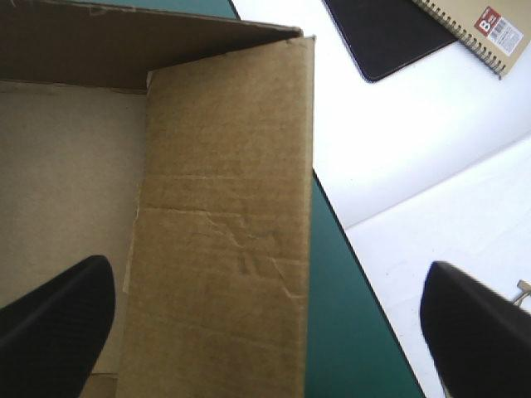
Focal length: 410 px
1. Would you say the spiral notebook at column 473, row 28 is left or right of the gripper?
Right.
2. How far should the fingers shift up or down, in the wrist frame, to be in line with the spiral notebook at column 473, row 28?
6.8 cm up.
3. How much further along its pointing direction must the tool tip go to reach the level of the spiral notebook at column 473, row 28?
36.4 cm.
